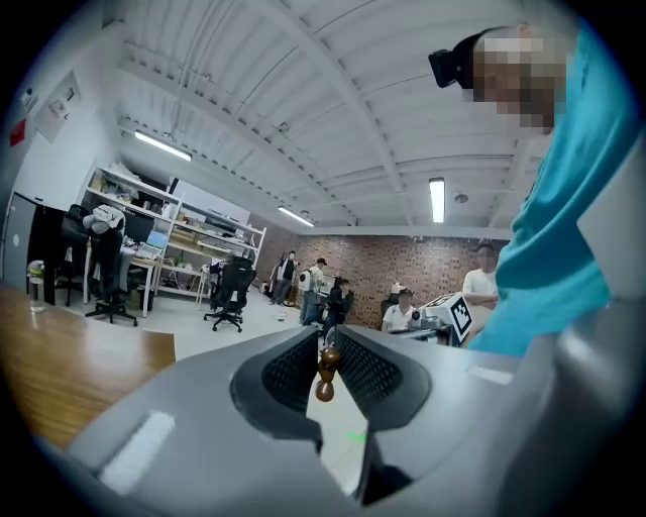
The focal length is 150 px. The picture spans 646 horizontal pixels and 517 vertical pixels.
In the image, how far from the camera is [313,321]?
2611mm

